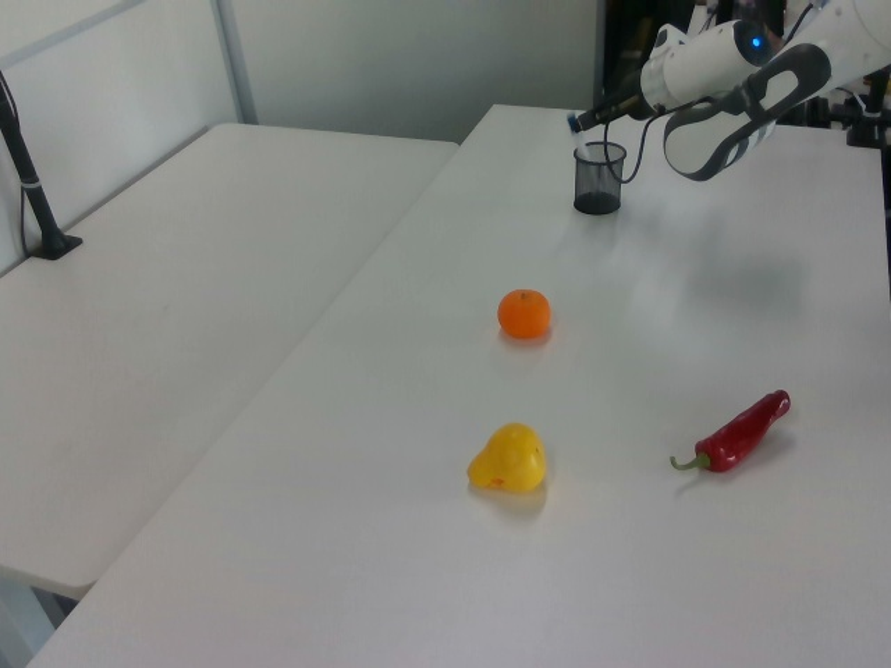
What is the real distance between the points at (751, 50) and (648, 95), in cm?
16.9
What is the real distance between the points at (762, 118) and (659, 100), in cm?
21.4
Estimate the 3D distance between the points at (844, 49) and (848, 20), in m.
0.032
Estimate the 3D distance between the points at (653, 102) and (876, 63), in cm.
33.2
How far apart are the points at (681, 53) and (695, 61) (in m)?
0.036
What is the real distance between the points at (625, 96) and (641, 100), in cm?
2.9
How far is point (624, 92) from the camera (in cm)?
130.6
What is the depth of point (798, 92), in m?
1.029
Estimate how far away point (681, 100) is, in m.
1.235
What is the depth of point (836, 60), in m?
1.000
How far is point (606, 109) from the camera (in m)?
1.336
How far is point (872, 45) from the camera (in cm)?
97.5
